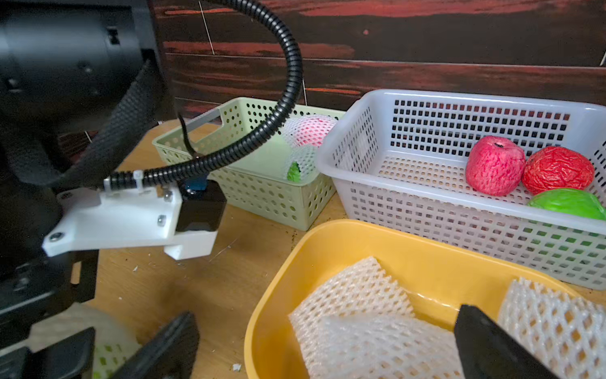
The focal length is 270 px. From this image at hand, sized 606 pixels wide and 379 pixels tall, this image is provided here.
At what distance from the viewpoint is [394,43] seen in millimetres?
422

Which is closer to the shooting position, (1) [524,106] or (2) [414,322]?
(2) [414,322]

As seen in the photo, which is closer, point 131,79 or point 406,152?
point 131,79

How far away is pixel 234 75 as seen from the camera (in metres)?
0.629

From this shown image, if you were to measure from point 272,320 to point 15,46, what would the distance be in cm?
21.7

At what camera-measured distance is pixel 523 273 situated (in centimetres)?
22.2

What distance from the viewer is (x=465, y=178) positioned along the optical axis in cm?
38.9

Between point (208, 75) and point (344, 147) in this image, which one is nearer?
point (344, 147)

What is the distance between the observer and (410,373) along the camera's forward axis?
18.0 centimetres

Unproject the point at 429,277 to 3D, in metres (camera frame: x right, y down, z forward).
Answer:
(0.131, 0.084, 0.279)

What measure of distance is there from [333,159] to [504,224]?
19.0 centimetres

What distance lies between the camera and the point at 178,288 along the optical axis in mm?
338

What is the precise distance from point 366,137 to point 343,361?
1.054 feet

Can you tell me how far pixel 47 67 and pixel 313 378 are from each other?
224 mm

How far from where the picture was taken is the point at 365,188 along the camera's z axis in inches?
11.63

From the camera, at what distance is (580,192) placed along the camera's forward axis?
0.848 ft

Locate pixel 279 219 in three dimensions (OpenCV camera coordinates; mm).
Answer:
(-32, 38, 395)

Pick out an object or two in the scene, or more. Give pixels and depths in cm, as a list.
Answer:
- yellow tray [412,260]: 28.0 cm
